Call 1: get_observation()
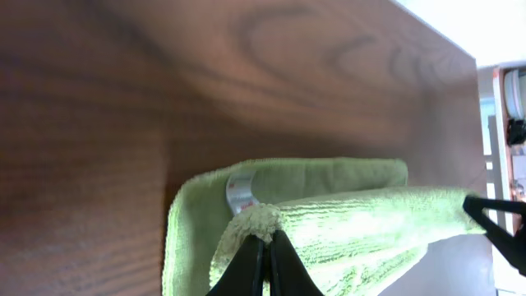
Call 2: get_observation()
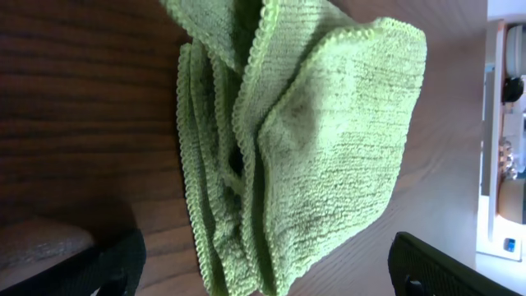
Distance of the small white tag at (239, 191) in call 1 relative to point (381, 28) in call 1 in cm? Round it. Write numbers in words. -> twenty-nine centimetres
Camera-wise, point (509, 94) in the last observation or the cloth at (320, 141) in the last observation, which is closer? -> the cloth at (320, 141) in the last observation
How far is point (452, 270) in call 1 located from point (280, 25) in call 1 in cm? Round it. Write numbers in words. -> fifty-two centimetres
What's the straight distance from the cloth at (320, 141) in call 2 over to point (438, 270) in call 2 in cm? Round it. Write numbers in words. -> six centimetres
